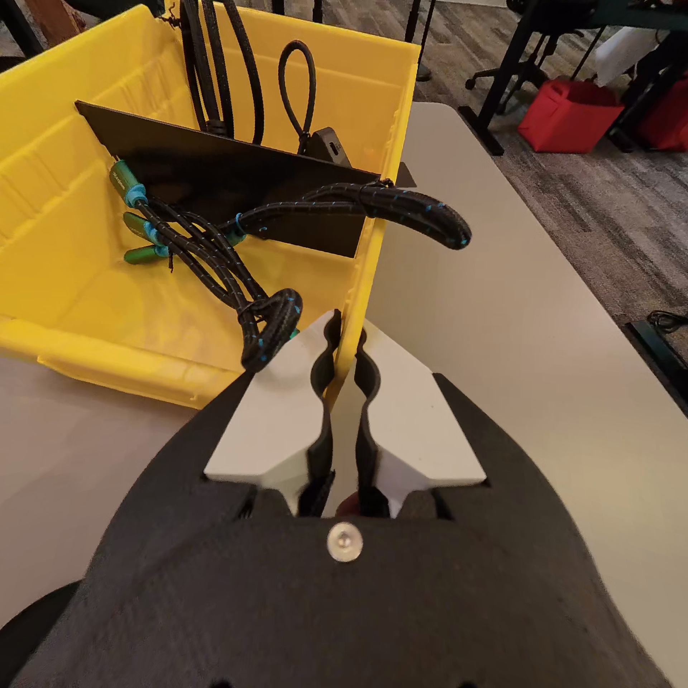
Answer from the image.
Of the surface at x=564, y=438 and the surface at x=462, y=125, the one in front from the camera's view is the surface at x=564, y=438.
The estimated distance from the surface at x=672, y=142 to the surface at x=685, y=74 is 15.3 inches.
Of the surface at x=613, y=61 and the surface at x=387, y=403, the one in front from the camera's view is the surface at x=387, y=403.
Of the surface at x=672, y=142 and the surface at x=632, y=422, the one nearer the lens is the surface at x=632, y=422.
The surface at x=685, y=74 appears at a camera distance of 74.8 inches.
